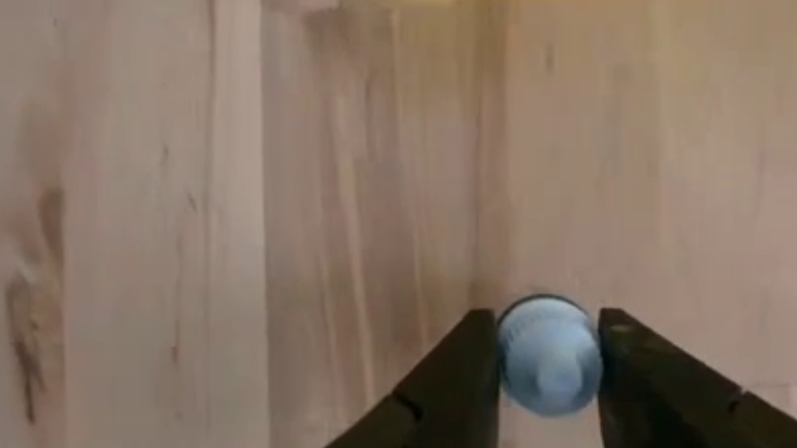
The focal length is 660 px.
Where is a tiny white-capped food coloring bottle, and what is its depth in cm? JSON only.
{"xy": [546, 353], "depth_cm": 9.7}
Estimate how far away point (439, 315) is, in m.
0.145
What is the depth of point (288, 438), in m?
0.143
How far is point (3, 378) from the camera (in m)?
0.143
